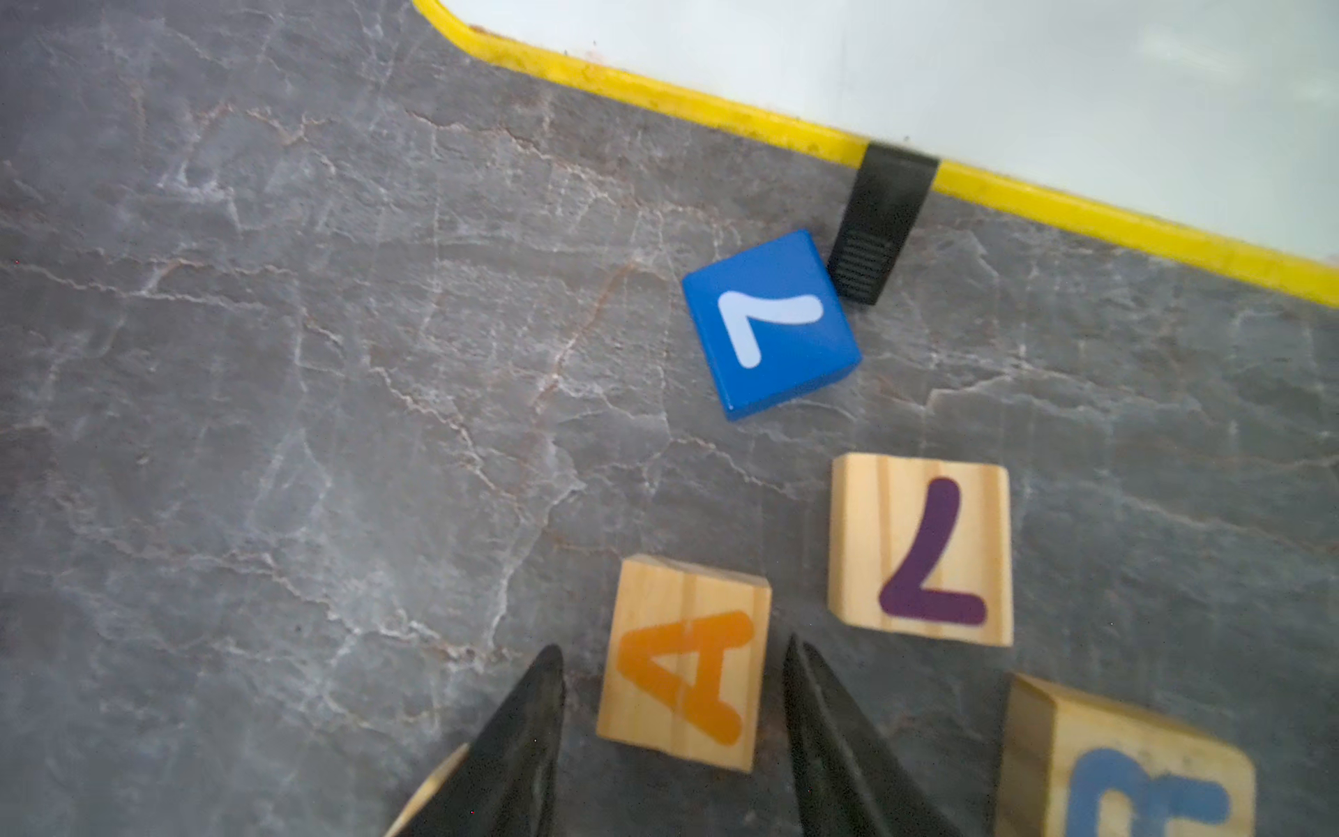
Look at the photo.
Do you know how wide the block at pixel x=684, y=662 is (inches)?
About 1.1 in, judging by the image.
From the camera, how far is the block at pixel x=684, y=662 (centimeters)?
I'd say 8.6 cm.
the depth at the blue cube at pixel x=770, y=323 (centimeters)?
It's 9.6 cm away.
